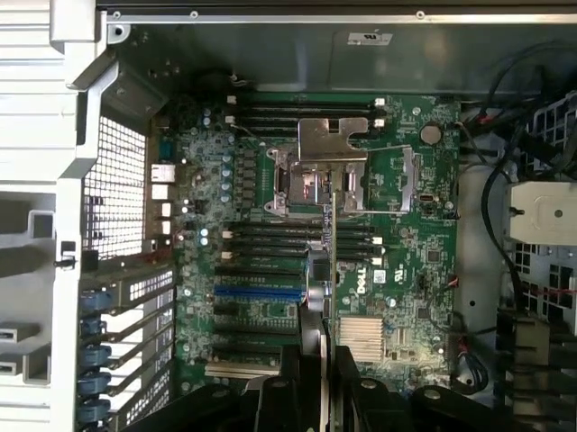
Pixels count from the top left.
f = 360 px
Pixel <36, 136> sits 40.9 cm from the camera.
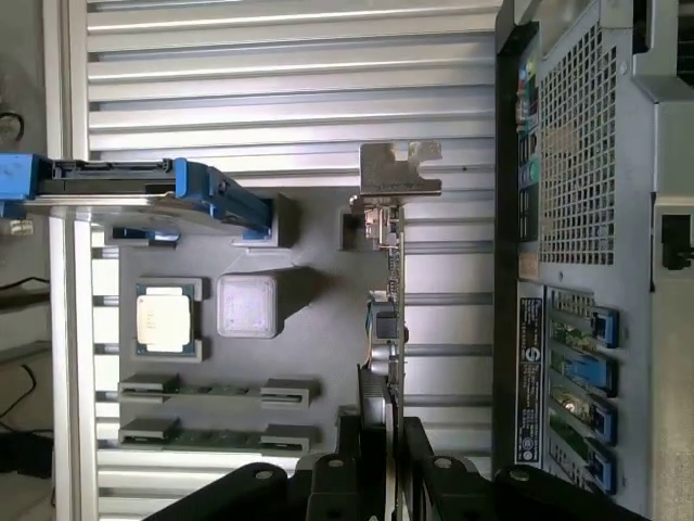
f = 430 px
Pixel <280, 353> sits 33.2 cm from the camera.
